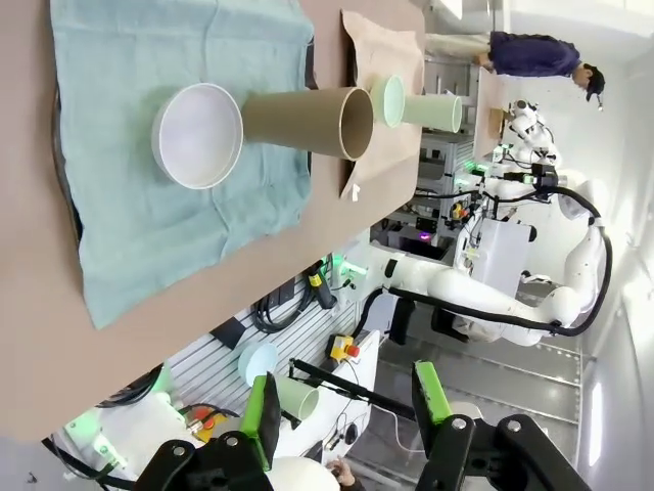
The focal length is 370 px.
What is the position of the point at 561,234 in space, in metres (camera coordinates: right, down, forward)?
(2.672, -0.207, 3.513)

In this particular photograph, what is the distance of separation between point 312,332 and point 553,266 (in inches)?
145.84

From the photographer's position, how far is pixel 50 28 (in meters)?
0.228

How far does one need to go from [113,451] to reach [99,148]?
46.8 centimetres

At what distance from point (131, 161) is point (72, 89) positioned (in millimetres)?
109

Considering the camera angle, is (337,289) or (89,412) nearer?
(89,412)

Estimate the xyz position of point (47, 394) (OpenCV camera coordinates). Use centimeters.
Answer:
(-32.0, 16.5, 32.8)

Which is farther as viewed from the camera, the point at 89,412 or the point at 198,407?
the point at 198,407

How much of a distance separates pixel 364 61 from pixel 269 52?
0.275 meters

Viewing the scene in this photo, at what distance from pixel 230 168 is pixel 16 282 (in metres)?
0.277

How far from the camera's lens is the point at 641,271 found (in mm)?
2699

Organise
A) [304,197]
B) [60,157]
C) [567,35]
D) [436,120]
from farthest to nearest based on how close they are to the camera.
[567,35] → [436,120] → [304,197] → [60,157]

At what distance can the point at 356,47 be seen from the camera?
66.2cm

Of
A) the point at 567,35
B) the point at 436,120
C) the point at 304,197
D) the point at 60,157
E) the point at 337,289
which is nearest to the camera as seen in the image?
the point at 60,157

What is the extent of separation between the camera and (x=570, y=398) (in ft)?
10.377

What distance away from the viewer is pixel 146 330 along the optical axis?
0.466 meters

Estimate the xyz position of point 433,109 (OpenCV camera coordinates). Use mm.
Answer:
(257, -326, 774)

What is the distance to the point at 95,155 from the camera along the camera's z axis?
31.9cm

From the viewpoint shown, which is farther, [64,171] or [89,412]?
[89,412]

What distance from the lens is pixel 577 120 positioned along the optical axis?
302.1 centimetres

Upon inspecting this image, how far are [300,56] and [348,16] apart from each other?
7.26 inches

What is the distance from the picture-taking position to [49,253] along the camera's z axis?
0.305 m

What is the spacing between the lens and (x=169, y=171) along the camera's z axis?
36.8cm
